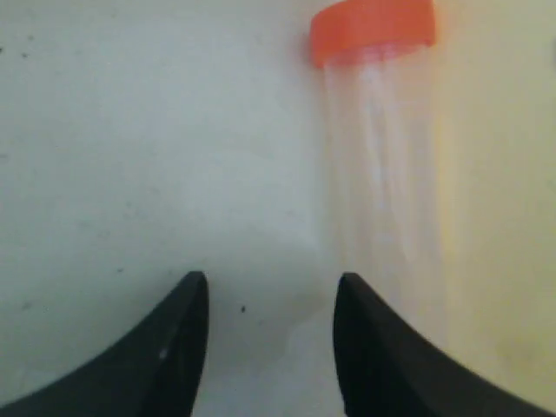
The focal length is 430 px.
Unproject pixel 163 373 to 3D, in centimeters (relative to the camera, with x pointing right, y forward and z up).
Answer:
(-1.9, 7.4, -3.2)

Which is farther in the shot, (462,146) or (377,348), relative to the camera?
(462,146)

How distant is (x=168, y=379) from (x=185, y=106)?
0.069 metres

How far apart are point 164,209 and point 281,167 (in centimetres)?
3.4

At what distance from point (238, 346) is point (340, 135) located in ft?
0.218

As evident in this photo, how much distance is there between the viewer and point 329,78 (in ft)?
0.415

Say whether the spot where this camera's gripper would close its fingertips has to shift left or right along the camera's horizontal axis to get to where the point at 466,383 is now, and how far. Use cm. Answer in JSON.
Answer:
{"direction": "right", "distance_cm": 3.1}

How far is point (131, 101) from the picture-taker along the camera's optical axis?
0.112 m

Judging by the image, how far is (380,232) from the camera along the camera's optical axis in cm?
12.9

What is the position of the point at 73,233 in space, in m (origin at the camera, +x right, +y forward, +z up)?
(-0.051, 0.109, -0.011)

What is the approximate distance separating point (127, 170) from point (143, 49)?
0.032 metres

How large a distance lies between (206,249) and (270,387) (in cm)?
4.3

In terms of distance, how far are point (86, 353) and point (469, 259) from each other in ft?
0.379

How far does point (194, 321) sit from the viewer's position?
0.098 metres

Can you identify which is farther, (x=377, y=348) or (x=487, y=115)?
(x=487, y=115)

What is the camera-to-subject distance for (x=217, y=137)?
11.8cm

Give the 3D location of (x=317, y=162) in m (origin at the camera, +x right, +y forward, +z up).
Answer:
(0.012, 0.123, 0.008)

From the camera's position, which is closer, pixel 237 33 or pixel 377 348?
pixel 377 348

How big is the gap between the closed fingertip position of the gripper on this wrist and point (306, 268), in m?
0.013

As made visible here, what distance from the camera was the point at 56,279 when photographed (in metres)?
0.107

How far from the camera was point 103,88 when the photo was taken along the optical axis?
0.363ft

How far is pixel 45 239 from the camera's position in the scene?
0.107 meters

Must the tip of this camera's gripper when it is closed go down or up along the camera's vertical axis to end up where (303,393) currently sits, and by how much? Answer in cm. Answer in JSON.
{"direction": "down", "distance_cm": 2.7}

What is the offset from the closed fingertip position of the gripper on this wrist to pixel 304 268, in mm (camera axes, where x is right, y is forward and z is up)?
(8, 3, 9)

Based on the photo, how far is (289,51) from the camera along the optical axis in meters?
0.124
